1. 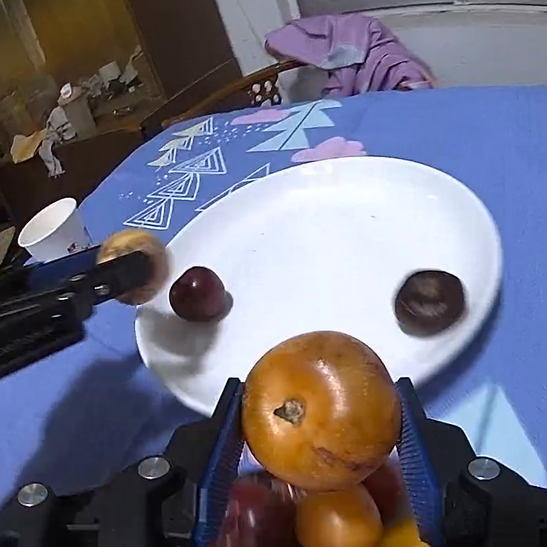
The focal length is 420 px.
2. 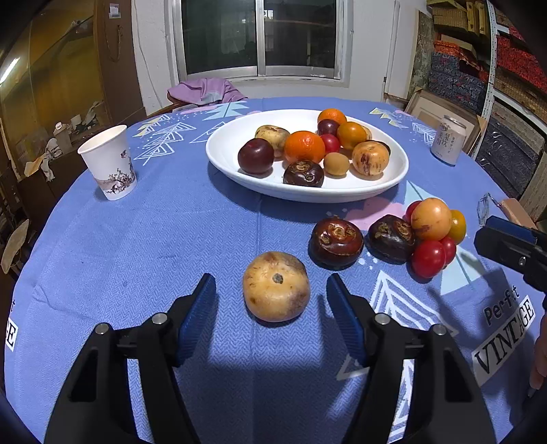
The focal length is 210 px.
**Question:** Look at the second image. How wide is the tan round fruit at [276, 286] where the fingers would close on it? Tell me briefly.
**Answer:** Looks like 0.040 m.

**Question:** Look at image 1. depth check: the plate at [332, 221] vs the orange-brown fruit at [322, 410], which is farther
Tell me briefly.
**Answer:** The plate is farther.

